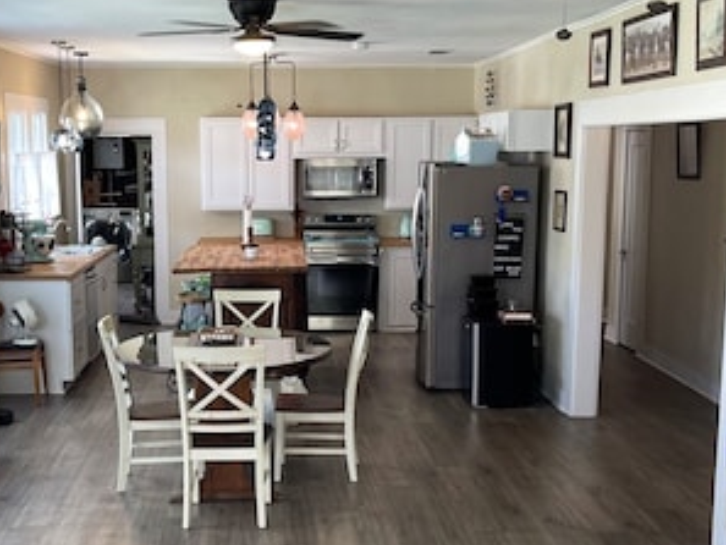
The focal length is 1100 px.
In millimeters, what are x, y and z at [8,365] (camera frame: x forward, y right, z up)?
(7733, -2537, -665)

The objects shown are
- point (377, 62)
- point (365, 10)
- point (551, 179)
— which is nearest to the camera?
point (365, 10)

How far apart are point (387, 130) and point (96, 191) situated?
3.09m

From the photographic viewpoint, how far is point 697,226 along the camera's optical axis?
28.7 feet

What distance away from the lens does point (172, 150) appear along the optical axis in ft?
36.1

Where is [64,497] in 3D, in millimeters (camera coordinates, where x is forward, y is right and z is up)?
(5770, -1602, -1207)

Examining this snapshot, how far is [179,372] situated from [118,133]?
6.33 meters

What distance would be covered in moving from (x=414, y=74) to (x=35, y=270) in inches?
183

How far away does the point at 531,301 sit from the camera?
8.42 meters

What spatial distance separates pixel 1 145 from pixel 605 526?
18.1 ft

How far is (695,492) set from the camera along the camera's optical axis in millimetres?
5991

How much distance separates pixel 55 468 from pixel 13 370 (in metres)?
1.95

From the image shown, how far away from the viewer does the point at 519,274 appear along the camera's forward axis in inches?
329

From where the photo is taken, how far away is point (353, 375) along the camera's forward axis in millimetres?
5838

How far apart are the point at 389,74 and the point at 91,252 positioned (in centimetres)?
360

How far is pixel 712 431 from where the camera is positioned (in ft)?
24.0

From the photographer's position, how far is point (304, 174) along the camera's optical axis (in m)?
11.0

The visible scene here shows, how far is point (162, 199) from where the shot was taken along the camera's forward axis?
11.0 meters

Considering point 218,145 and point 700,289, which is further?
point 218,145

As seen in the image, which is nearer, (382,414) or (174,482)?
(174,482)

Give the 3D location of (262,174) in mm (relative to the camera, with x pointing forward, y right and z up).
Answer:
(10836, -989, 951)

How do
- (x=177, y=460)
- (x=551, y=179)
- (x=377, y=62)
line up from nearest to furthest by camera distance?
(x=177, y=460), (x=551, y=179), (x=377, y=62)

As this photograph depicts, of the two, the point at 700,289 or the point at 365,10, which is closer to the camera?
the point at 365,10
